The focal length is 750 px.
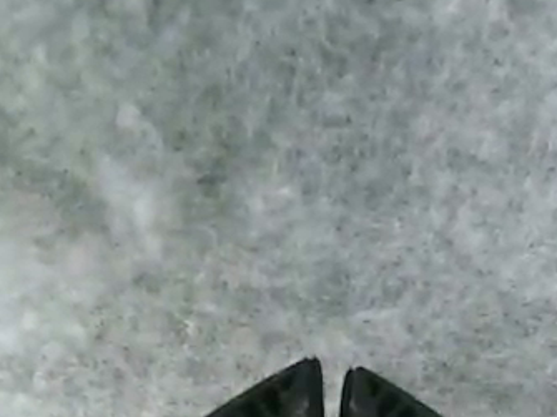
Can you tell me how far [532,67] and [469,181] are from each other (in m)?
0.024

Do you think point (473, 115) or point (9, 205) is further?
point (9, 205)

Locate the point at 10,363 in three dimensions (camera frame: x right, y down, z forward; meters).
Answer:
(-0.059, 0.035, 0.174)

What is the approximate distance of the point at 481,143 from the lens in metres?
0.139

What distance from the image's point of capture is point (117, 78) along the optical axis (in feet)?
0.475

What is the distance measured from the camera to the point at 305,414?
4.64 inches

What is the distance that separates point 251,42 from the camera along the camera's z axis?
0.138 m

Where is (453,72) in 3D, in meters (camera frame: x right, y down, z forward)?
(0.031, -0.024, 0.135)

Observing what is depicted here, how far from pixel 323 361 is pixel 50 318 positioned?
0.059 m

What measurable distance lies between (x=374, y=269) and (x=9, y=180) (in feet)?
0.244

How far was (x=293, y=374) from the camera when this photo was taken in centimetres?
12.7

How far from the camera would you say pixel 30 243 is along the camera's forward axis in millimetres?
161

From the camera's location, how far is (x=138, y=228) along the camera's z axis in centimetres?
15.6

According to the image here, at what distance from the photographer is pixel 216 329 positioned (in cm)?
16.2

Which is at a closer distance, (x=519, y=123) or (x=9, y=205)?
(x=519, y=123)

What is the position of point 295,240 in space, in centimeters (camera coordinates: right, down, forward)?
(0.3, 0.6, 15.1)

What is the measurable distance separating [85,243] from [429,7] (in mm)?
82

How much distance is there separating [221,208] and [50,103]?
0.037 m

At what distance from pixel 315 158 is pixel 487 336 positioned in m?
0.052

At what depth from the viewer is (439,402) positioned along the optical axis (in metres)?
0.162
